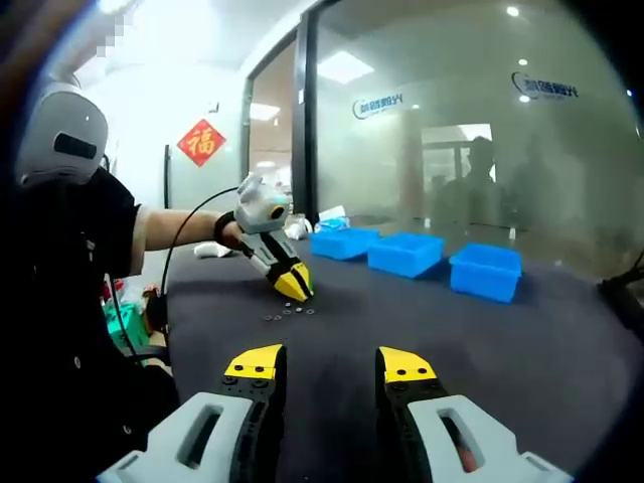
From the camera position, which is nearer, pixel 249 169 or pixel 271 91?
pixel 271 91

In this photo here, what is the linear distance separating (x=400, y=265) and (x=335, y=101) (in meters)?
0.857

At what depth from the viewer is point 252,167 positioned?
5.624ft

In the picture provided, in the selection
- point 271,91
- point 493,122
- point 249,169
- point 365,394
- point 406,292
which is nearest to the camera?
point 365,394

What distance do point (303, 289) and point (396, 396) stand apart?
251mm

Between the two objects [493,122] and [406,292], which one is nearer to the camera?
[406,292]

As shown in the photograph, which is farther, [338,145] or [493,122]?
[338,145]

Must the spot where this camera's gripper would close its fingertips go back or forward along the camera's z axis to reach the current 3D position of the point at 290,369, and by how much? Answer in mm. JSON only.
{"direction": "forward", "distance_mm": 32}

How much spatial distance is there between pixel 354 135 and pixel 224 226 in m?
0.698

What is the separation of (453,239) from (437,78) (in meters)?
0.554

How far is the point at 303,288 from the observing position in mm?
305

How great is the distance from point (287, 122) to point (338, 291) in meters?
1.397

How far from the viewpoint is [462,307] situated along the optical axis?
24.2 centimetres

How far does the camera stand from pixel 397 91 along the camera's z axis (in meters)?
0.599

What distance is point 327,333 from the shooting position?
21.5cm

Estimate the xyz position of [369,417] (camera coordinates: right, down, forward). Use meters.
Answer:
(0.025, 0.114, 0.109)

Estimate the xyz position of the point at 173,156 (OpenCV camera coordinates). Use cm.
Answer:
(-131.4, -75.7, 127.4)

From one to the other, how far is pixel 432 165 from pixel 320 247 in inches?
17.37

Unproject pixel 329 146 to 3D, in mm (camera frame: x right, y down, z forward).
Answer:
(-14, -475, 917)

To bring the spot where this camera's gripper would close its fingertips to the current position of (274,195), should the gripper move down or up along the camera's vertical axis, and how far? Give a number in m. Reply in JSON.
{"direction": "up", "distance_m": 0.131}

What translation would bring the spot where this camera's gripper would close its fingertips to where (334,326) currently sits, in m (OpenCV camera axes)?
(-0.009, 0.033, 0.102)

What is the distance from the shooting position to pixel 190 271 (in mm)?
425

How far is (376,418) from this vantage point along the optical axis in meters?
0.107

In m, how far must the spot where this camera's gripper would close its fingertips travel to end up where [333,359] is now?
0.065

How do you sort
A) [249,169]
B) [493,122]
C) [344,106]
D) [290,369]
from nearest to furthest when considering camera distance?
[290,369] < [493,122] < [344,106] < [249,169]

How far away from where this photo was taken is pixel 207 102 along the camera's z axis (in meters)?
1.317

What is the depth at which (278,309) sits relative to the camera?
0.883 ft
